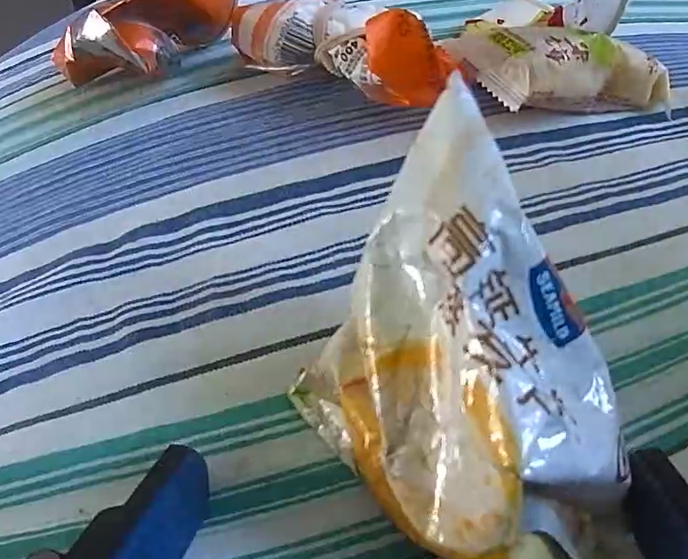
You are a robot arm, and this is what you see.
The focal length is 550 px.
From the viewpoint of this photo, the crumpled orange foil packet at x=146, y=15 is 0.197 m away.
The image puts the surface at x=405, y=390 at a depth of 0.088 m.
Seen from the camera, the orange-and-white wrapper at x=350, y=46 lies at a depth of 0.181 m.
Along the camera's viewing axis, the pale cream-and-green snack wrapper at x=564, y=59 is 0.163 m out.
